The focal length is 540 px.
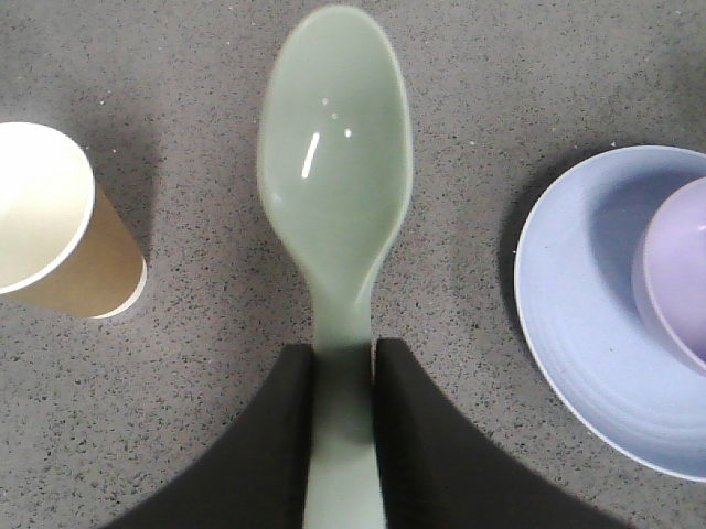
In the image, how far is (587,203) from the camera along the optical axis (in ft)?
1.300

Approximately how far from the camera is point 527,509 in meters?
0.061

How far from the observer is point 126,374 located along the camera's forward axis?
0.360 metres

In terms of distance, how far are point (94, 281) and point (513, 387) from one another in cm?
27.0

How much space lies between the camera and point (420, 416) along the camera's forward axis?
8.5 cm

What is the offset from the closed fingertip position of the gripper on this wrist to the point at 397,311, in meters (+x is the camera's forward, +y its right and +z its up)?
(0.258, 0.040, -0.018)

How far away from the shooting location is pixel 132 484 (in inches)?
13.29

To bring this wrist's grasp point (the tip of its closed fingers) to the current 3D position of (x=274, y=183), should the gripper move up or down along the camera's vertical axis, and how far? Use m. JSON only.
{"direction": "up", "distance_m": 0.044}

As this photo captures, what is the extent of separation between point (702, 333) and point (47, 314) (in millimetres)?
445

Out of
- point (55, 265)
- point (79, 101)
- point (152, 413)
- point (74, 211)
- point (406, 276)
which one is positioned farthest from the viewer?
point (79, 101)

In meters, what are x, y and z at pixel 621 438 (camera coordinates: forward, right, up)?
(0.337, 0.173, -0.120)

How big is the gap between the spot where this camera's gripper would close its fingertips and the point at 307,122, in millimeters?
62

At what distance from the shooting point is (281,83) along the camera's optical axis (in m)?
0.136

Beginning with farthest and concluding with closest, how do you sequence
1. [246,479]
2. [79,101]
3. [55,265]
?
[79,101] → [55,265] → [246,479]

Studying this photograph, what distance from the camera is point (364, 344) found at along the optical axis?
112 mm

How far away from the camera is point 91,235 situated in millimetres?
269

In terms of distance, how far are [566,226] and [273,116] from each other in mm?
315

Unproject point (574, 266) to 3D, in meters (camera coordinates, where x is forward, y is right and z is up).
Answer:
(0.387, 0.166, -0.016)

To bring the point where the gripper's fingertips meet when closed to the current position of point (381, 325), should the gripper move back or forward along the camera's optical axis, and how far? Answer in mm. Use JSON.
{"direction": "forward", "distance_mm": 254}

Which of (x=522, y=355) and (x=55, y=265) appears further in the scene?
(x=522, y=355)

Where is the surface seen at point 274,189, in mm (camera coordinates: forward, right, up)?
(126, -15, 13)

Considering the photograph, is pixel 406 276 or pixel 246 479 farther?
pixel 406 276

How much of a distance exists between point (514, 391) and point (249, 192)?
234 millimetres

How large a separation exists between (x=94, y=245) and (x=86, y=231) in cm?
1.7

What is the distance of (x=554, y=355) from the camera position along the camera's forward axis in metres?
0.356

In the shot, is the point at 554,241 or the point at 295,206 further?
the point at 554,241

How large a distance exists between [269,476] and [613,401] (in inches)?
13.71
